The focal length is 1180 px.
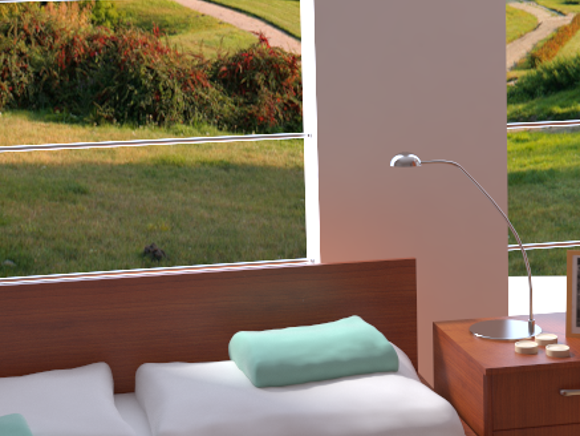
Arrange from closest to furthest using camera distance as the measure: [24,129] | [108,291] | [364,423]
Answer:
1. [364,423]
2. [108,291]
3. [24,129]

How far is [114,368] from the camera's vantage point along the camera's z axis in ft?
9.09

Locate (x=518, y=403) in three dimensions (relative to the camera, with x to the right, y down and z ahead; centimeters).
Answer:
(47, 38, 247)

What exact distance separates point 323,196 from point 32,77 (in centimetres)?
223

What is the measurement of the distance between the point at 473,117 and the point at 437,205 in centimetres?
25

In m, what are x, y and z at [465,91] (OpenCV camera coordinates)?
(0.46, -0.33, 3.06)

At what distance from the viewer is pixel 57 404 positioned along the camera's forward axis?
7.95ft

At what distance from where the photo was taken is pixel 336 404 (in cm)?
235

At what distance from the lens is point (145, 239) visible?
201 inches

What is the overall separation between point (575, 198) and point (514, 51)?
2.29 feet

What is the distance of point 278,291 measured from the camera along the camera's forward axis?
281 cm

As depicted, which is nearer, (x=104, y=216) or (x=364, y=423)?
(x=364, y=423)

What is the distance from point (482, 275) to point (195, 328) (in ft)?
2.72

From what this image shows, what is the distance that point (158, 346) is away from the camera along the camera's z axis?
2.78 m

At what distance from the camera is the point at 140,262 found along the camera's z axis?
5.11 m

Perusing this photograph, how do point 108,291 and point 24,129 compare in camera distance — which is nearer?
point 108,291

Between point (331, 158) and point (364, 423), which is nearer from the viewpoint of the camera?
point (364, 423)

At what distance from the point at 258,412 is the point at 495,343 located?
595 millimetres

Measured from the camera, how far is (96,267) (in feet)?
16.7

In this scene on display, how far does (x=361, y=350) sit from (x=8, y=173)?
2.79 m

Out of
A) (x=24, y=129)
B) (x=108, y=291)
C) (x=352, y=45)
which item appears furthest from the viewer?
(x=24, y=129)

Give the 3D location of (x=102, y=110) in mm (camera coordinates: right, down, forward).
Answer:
(-792, -453, 4968)

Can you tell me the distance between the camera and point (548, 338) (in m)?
2.58
